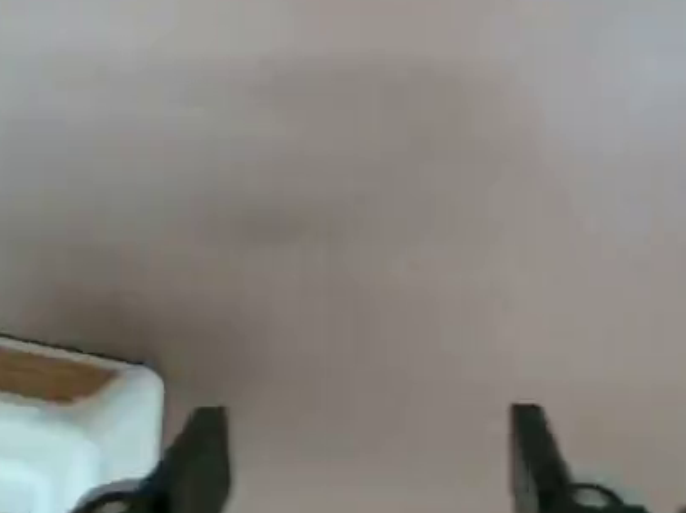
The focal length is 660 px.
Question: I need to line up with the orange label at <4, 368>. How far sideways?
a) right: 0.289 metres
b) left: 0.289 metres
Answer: b)

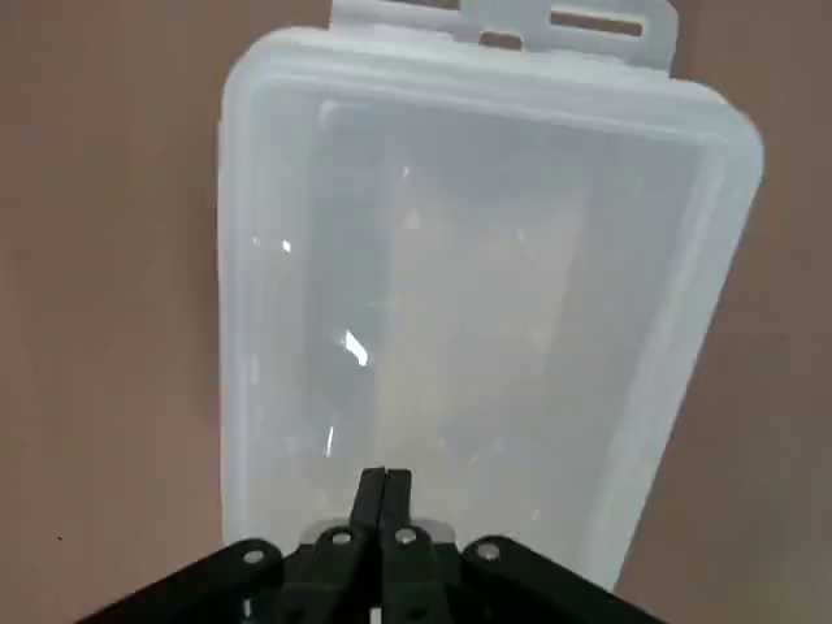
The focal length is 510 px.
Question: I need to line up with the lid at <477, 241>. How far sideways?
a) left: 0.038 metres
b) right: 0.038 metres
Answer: b)

